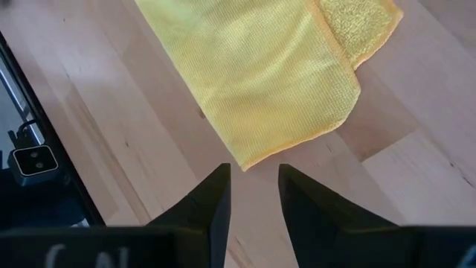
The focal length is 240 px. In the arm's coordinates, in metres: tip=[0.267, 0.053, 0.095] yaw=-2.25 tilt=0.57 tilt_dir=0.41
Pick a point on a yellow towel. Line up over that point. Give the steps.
Yellow towel: pixel (266, 55)
Where the gripper would land: (312, 144)
Error right in the image ≈ -0.038 m
Error up in the image ≈ 0.074 m
Image right, in the arm's axes = (cos(yaw), sin(yaw)) = (cos(-2.25), sin(-2.25)) = (-0.628, -0.778)
Image up, in the arm's axes = (-sin(yaw), cos(yaw)) = (0.778, -0.628)
Move = error right × image right + error up × image up = -0.038 × (-0.628, -0.778) + 0.074 × (0.778, -0.628) = (0.081, -0.017) m
New position = tip + move = (0.267, 0.053) + (0.081, -0.017) = (0.348, 0.036) m
Distance to move = √(0.081² + (-0.017)²) = 0.083 m
Lined up already (within 0.02 m)? 0.083 ≥ 0.02, so no
